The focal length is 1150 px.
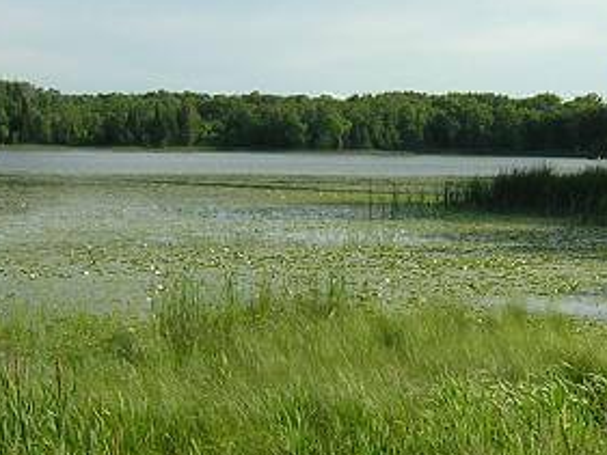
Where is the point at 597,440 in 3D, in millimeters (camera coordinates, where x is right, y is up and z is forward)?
(1388, -1017, 5381)

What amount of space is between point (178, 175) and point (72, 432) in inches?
1972

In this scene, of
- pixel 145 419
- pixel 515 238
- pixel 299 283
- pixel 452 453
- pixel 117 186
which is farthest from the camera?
pixel 117 186

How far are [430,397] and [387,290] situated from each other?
8.57 m

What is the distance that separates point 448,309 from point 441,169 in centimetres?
6212

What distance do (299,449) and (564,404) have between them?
57.3 inches

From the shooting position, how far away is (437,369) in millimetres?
8325

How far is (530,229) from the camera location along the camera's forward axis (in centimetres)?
2603

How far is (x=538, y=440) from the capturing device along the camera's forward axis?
541 cm

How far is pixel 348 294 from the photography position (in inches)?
537

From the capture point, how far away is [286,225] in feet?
85.4

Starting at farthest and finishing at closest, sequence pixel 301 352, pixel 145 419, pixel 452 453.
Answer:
1. pixel 301 352
2. pixel 145 419
3. pixel 452 453

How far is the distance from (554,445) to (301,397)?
5.33ft

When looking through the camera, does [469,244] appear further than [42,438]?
Yes

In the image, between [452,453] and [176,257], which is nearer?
[452,453]

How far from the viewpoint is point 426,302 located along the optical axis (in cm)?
1302

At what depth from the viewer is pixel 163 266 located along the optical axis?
17.6 m

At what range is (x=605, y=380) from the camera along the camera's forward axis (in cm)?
692

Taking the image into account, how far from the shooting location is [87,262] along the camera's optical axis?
60.2ft

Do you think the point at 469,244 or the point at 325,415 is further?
the point at 469,244

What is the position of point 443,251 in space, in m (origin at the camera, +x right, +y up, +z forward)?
(2.50, -0.43, 20.46)

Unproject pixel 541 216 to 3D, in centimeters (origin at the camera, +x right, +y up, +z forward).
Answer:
(644, 27, 3080)

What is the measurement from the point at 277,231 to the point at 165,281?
8.72 metres
